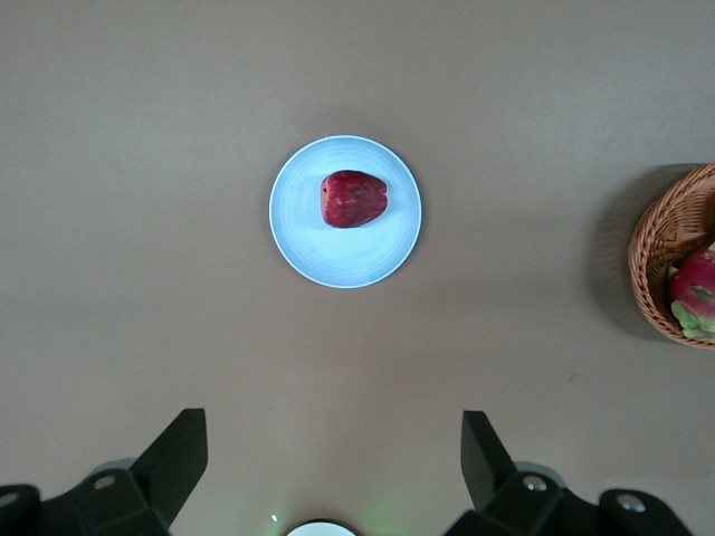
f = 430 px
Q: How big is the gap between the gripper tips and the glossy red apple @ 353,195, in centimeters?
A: roughly 38 cm
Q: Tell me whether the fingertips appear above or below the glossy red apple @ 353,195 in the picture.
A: below
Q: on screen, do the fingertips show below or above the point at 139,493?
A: above
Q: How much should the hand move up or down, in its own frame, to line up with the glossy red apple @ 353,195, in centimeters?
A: up 12 cm
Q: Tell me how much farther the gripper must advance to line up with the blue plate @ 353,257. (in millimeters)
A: roughly 437 mm
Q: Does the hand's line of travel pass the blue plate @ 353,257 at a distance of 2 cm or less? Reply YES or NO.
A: NO
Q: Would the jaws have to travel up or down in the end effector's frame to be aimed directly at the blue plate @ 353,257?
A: up
